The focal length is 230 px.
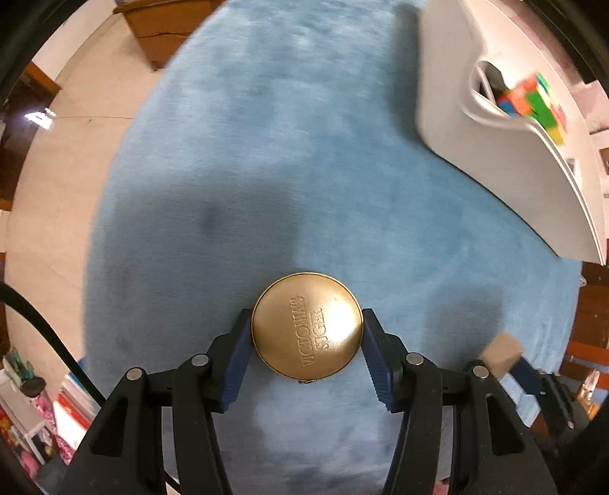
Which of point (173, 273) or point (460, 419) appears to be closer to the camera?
point (460, 419)

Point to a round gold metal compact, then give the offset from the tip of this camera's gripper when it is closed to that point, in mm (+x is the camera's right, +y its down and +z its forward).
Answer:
(306, 326), offset (1, -3, -31)

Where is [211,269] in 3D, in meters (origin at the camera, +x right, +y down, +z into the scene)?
(-0.053, 0.008, 0.125)

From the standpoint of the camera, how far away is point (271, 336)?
9.9 cm

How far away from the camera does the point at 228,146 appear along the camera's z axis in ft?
0.409

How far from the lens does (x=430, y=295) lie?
0.472 ft

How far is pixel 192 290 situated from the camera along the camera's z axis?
0.407ft

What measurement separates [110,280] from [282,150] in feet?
0.467

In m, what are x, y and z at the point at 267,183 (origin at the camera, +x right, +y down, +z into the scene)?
(-0.021, -0.041, 0.128)

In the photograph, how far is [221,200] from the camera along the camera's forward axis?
0.125 metres

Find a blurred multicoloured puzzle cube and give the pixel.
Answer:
(533, 101)

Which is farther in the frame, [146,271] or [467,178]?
[467,178]

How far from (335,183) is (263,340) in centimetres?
9.5

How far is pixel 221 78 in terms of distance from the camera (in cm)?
12.2

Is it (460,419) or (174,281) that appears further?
(174,281)

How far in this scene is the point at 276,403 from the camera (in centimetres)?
13.2

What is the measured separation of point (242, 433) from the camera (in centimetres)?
12.9

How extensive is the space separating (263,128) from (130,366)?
0.611 feet

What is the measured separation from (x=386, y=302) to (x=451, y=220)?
0.079 metres

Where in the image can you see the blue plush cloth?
(266,152)
